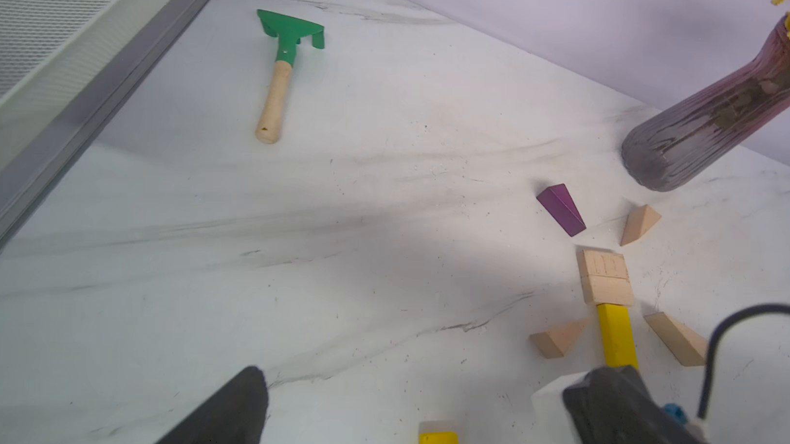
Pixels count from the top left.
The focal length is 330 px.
Prompt: So is the rectangular block at x=612, y=314 left of the fingers, or right of them? Tell me briefly.
Response: The rectangular block at x=612, y=314? right.

Prompt: How far should I advance the hand so its fingertips are level with the rectangular block at x=612, y=314? Tell me briefly.
Response: Approximately 20.6 centimetres.

